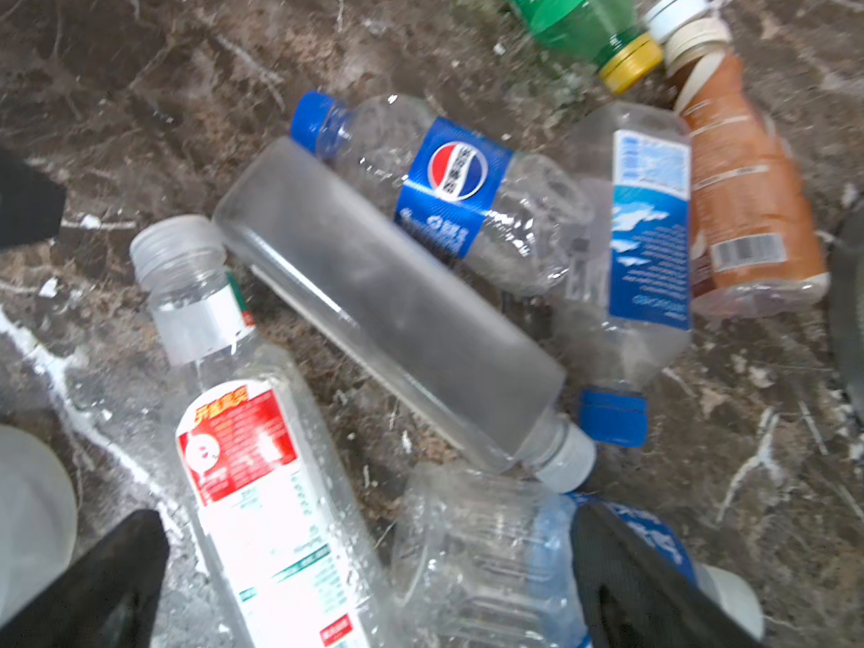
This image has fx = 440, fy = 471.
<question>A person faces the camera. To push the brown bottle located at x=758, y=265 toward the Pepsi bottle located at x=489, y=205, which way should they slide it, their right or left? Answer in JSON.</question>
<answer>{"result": "right"}</answer>
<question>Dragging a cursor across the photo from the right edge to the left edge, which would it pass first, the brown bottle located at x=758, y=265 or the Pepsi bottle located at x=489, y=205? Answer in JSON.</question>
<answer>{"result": "the brown bottle"}</answer>
